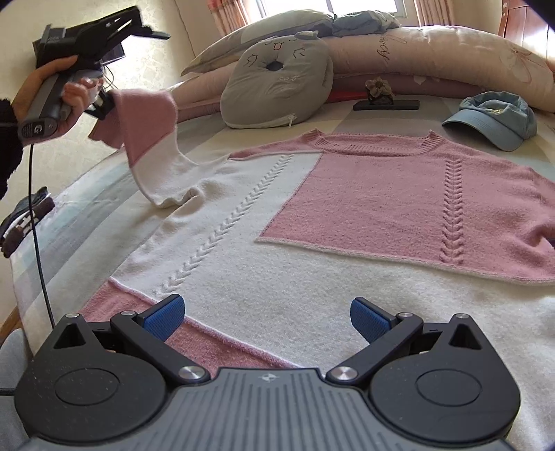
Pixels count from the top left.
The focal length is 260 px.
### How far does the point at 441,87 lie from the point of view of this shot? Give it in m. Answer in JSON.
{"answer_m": 0.492}

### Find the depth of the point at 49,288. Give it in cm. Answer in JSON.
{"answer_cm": 30.7}

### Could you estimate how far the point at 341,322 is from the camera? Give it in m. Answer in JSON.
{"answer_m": 0.158}

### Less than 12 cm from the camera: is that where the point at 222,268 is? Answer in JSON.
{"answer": false}

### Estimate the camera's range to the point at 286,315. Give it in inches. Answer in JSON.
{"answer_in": 6.9}

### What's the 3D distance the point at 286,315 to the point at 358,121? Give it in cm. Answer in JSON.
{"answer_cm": 42.1}

